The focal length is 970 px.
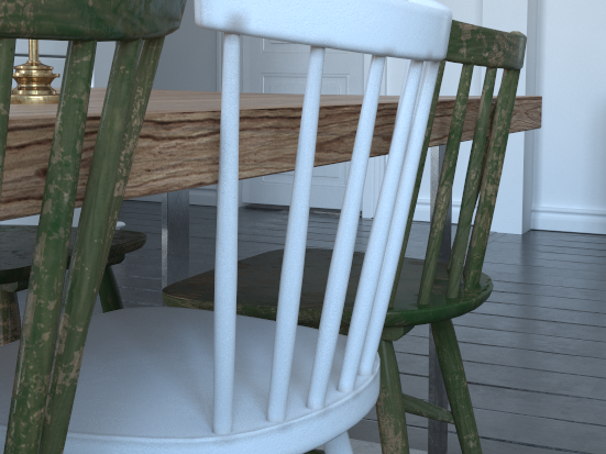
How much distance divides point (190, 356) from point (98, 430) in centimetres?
23

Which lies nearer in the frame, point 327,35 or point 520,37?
point 327,35

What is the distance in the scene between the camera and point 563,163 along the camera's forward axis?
4.72m

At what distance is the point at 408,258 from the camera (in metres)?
1.64

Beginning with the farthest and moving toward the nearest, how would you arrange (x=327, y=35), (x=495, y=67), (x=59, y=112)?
1. (x=495, y=67)
2. (x=327, y=35)
3. (x=59, y=112)

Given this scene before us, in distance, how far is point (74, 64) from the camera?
0.52m

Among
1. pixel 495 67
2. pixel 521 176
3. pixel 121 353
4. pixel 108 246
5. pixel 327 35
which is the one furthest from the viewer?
pixel 521 176

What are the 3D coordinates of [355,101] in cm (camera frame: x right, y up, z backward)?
(6, 15, -116)

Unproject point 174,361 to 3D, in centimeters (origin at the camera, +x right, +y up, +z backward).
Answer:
(-14, -14, -107)

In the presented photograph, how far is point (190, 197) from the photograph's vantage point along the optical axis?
5738mm

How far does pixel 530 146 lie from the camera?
4.72m

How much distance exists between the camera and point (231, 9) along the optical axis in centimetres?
73

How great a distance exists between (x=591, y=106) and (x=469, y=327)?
2.11 meters

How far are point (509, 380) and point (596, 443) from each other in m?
0.44

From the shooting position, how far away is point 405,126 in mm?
890

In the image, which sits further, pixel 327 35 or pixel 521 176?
pixel 521 176

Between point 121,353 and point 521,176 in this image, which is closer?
point 121,353

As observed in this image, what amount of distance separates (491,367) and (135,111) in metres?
2.02

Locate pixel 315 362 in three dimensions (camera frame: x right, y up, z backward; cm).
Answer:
(1, -12, -90)

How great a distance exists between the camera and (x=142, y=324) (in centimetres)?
122

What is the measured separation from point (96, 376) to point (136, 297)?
7.78 feet

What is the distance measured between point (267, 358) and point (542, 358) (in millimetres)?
1687

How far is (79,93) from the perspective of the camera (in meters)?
0.53
